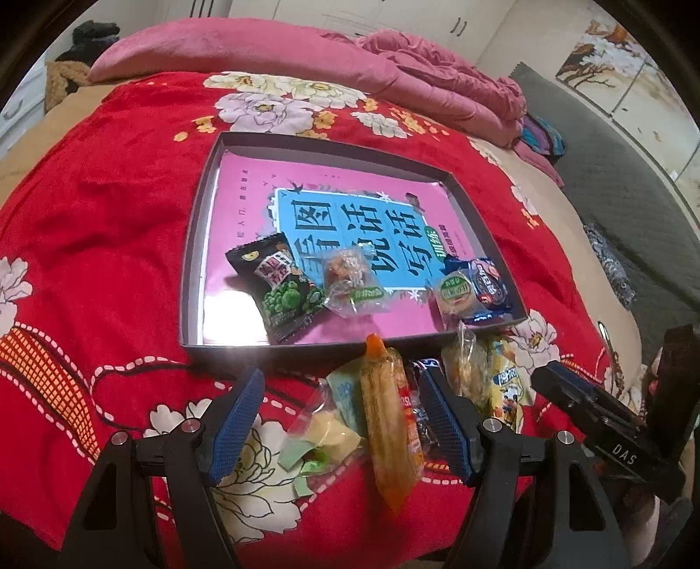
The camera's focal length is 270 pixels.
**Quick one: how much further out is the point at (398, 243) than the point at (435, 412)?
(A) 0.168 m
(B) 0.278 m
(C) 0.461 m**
(A) 0.168 m

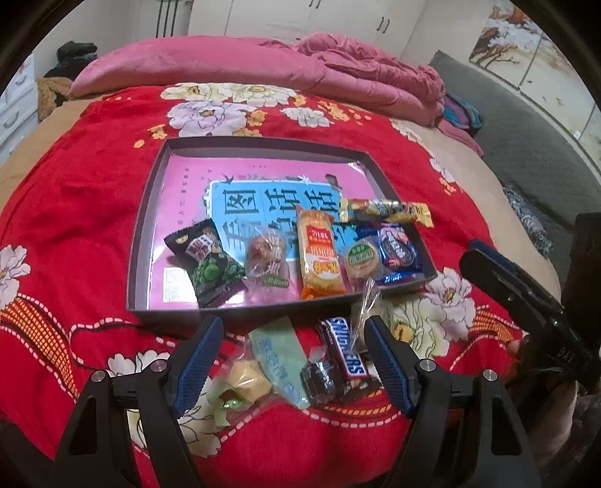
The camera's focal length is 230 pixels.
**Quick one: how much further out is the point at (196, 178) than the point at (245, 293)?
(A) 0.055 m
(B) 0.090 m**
(A) 0.055 m

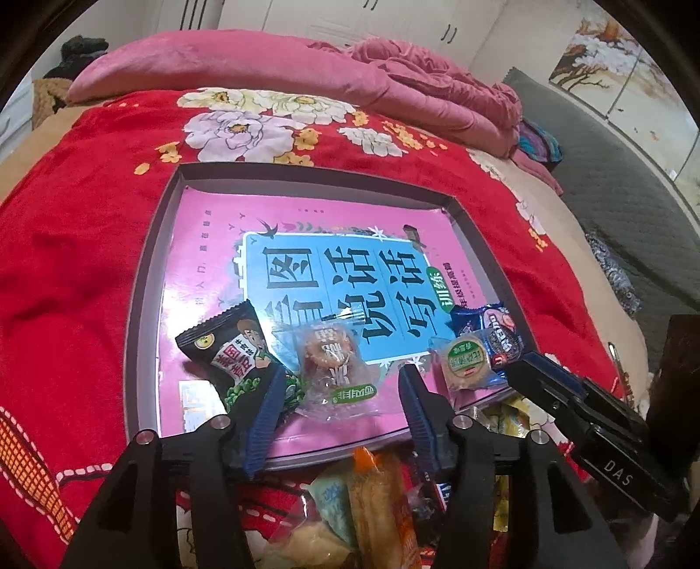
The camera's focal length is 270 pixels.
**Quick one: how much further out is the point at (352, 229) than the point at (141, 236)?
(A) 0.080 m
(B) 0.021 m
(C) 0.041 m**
(A) 0.080 m

